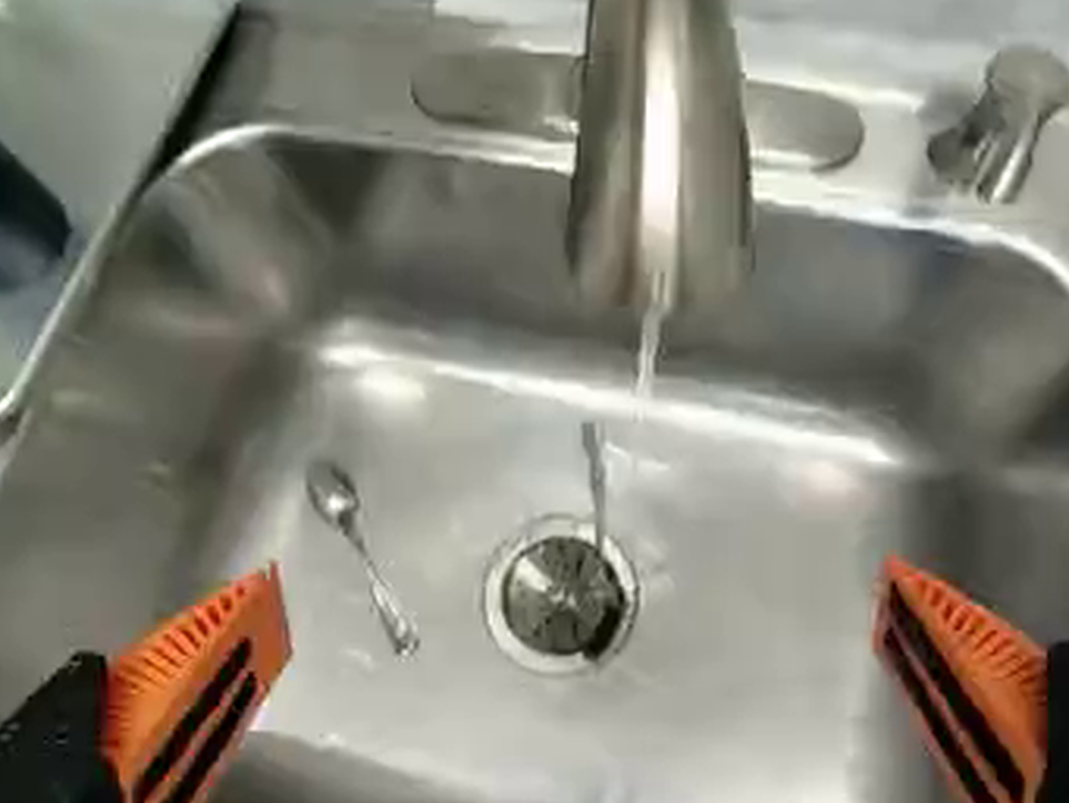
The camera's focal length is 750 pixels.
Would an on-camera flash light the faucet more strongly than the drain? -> Yes.
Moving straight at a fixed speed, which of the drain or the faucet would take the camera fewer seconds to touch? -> The faucet.
